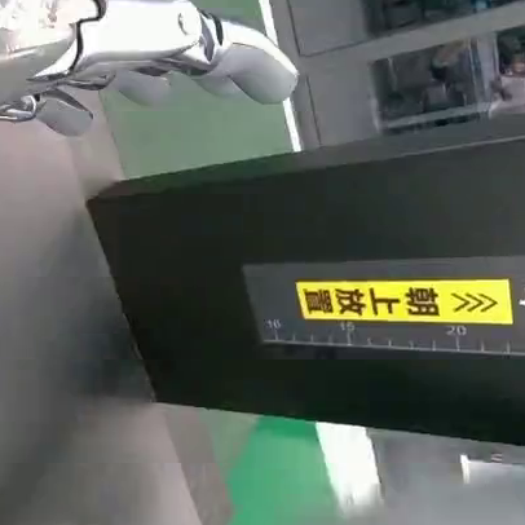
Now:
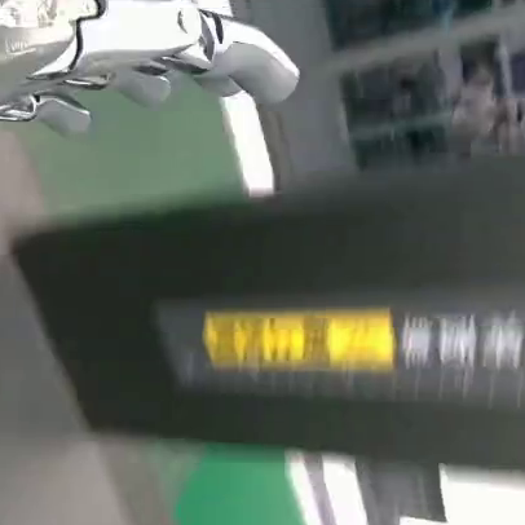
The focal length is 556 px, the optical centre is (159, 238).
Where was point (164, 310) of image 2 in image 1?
[248, 271]
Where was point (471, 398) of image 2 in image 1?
out of view
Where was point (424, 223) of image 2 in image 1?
out of view
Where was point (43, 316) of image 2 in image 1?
[113, 277]
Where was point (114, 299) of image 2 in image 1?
[194, 259]
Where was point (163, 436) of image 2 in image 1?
[234, 402]
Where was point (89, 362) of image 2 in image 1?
[160, 325]
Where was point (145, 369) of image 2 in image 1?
[221, 332]
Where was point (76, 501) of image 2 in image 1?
[138, 465]
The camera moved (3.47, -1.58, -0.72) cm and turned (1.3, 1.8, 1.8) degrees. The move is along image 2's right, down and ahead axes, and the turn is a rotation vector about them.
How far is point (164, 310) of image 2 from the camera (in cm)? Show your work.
Match in image 1: (248, 271)
Lens distortion: small
With the camera's turn undone = (248, 271) rotated by (-1.3, -1.8, -1.8) degrees = (231, 281)
Disparity in x = 231 - 164 = 67 px
Pixels from centre = 231 - 159 = 72 px
Depth = (focal length * move right - pixels from centre * move ahead) / disparity = (556 * 3.47 - 72 * (-0.72)) / 67 = (1929.32 - (-51.84)) / 67 = 1981.16 / 67 = 29.6 cm
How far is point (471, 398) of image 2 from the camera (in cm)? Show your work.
Match in image 1: out of view, so can't triangulate
Depth by eye ~ 22.8 cm
